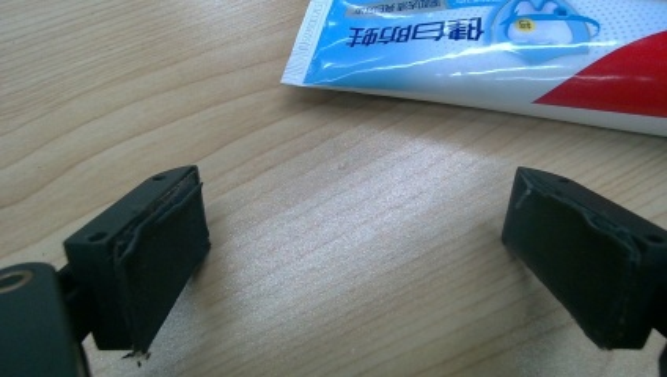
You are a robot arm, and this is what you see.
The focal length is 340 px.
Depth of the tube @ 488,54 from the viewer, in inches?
4.0 inches
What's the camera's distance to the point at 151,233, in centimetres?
6.7 centimetres
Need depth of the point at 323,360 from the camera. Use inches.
3.5 inches
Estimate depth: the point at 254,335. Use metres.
0.091 metres
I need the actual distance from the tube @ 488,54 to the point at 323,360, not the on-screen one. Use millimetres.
99 millimetres
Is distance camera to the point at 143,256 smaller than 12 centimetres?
yes
